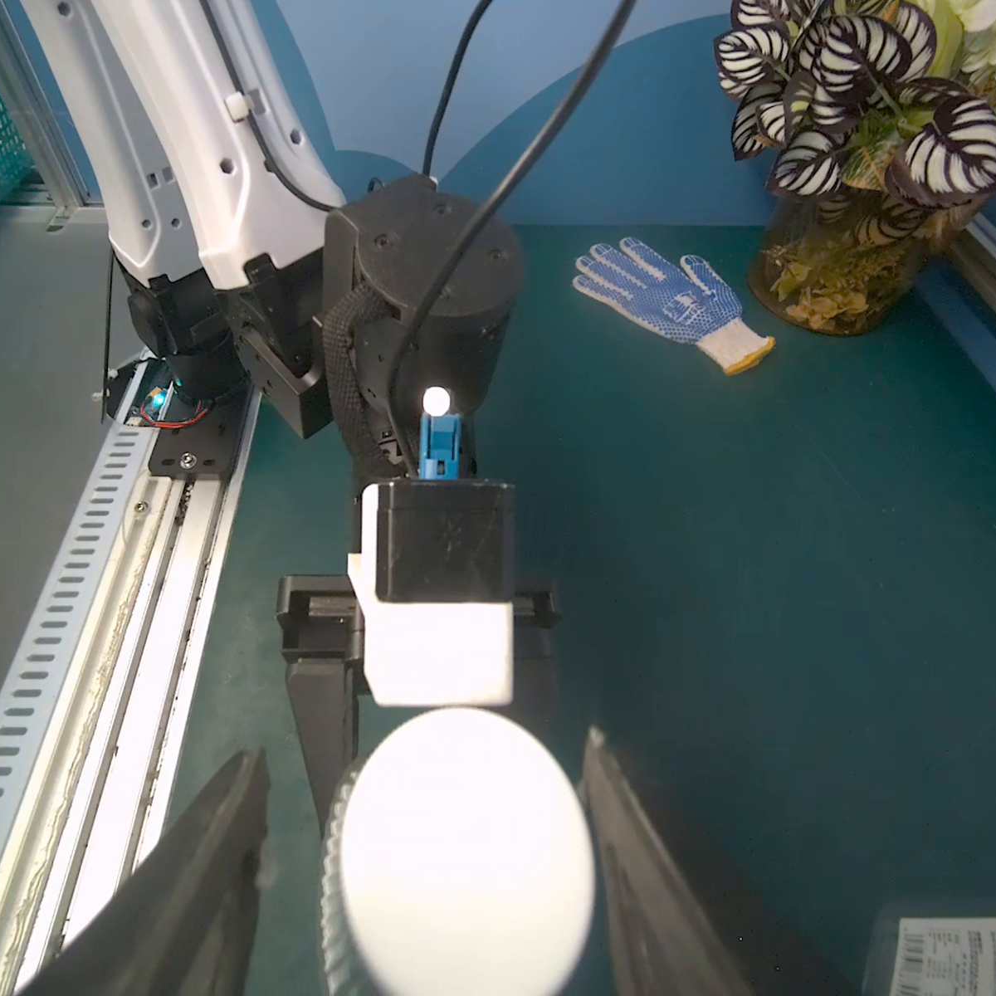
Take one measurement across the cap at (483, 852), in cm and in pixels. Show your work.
Real span ≈ 3.7 cm
Opposite edges: (337, 852), (592, 852)
Span in the image = 592 - 337 = 255 px
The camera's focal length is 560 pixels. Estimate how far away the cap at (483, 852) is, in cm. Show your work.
Depth = focal length * real span / span in the image = 560 * 3.7 / 255 = 8.1 cm
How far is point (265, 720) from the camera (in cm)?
37.5
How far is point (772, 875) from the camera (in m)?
0.327
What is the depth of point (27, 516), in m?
0.463
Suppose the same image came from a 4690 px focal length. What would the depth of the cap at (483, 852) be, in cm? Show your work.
Depth = focal length * real span / span in the image = 4690 * 3.7 / 255 = 68.1 cm
